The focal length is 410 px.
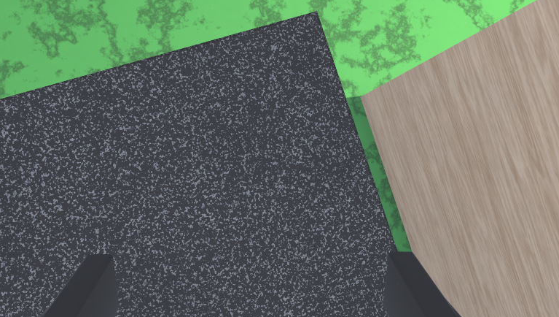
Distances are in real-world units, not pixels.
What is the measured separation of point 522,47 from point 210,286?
1.763 ft

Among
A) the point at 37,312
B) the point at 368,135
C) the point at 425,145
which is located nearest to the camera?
the point at 37,312

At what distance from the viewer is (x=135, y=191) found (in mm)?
209

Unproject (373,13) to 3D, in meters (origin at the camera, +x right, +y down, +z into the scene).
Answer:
(0.254, -0.392, 1.109)

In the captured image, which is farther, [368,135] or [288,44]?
[368,135]

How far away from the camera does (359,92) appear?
109.0cm

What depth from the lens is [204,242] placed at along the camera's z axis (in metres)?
0.21

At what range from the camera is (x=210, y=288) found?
0.697 ft

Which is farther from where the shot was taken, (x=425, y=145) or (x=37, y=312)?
(x=425, y=145)

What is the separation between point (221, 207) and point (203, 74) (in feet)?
0.23

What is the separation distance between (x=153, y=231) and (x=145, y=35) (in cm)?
90.3

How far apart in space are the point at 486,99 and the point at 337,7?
57.0 cm

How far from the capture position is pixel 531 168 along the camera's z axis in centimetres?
60.3

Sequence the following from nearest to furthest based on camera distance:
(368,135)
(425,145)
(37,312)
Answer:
(37,312) → (425,145) → (368,135)

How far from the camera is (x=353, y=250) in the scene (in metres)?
0.23

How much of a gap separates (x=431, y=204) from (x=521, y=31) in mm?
459

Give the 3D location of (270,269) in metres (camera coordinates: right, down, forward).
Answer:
(-0.005, 0.059, 0.218)

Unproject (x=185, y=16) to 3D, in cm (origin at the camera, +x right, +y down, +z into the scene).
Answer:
(-23.7, -35.6, 102.1)

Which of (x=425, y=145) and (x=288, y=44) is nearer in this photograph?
(x=288, y=44)

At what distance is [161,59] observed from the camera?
214 mm

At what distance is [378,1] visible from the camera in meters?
1.11

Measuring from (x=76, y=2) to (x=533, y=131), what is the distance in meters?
1.00

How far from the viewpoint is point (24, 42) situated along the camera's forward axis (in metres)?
0.95
